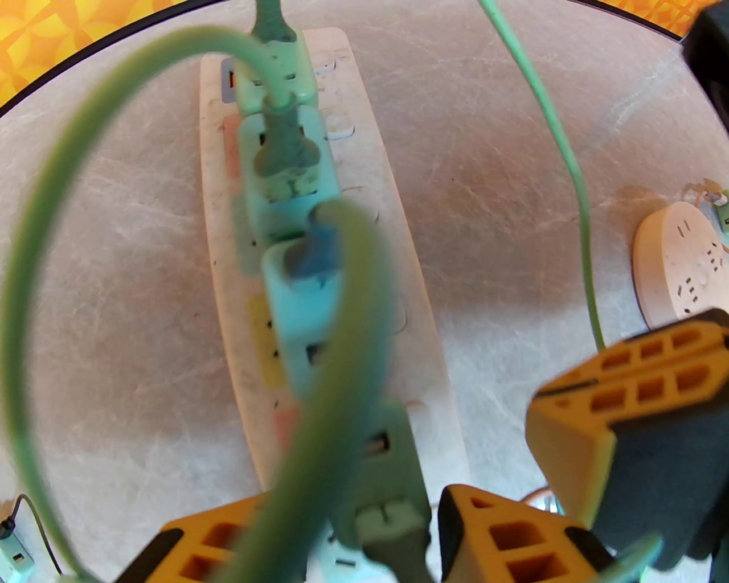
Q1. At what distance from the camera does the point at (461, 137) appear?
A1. It's about 19.0 centimetres away.

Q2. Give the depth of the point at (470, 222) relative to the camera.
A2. About 18.2 centimetres.

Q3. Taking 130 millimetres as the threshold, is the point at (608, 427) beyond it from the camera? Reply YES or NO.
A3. NO

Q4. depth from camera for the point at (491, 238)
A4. 18.1 centimetres from the camera.

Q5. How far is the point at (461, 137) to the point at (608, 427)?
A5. Straight line: 17.1 centimetres.

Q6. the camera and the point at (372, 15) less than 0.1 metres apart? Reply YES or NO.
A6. NO

